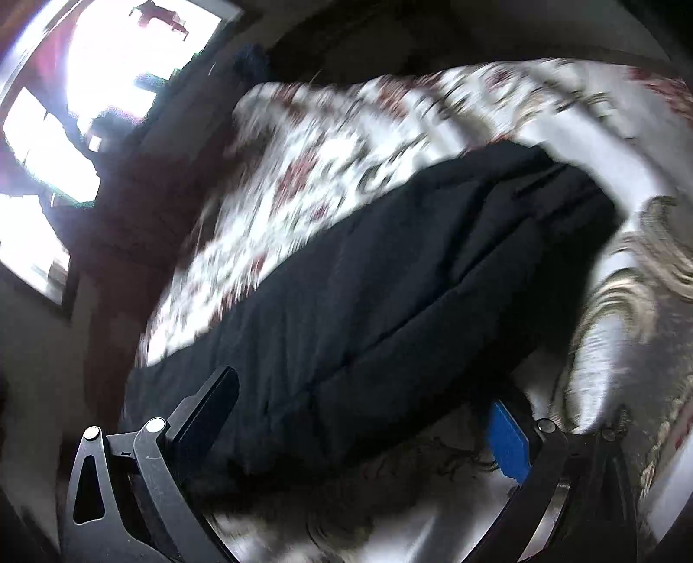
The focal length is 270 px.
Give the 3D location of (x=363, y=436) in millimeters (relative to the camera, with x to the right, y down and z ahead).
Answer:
(6, 61, 100)

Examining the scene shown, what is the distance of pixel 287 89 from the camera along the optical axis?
20.06 inches

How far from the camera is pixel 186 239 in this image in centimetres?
70.5

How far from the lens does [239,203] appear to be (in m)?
0.500

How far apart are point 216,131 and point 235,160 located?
0.248 m

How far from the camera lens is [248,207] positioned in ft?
1.441

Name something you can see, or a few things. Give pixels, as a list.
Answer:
- bedspread [347,143]

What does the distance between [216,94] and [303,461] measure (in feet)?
4.038

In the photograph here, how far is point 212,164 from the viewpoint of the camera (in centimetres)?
86.4

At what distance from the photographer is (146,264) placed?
0.852 metres

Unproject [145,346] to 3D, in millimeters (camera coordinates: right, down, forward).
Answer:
(-642, 173, 640)

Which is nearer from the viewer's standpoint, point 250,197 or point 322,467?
point 322,467

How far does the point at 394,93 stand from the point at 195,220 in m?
0.678

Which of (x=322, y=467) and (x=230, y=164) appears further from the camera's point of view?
(x=230, y=164)

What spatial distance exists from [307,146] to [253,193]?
150 mm

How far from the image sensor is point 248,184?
20.71 inches

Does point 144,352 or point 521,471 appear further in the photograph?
point 144,352

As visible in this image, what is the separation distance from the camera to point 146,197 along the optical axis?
756mm
